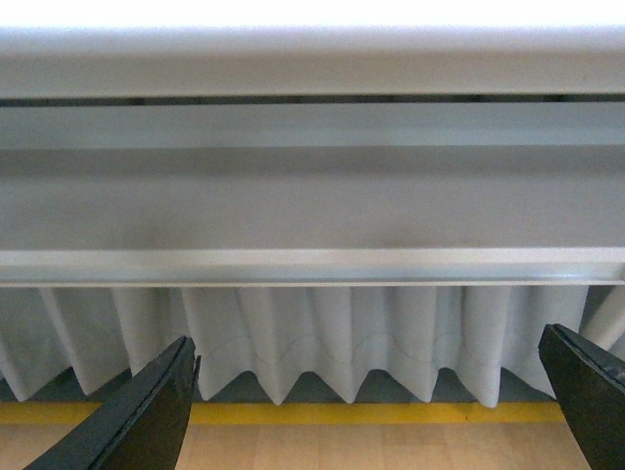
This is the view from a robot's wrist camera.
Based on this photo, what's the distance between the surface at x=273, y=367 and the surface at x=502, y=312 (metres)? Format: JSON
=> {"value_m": 0.414}
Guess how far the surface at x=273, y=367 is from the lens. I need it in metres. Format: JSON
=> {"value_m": 0.747}
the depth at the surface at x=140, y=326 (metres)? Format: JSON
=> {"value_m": 0.728}
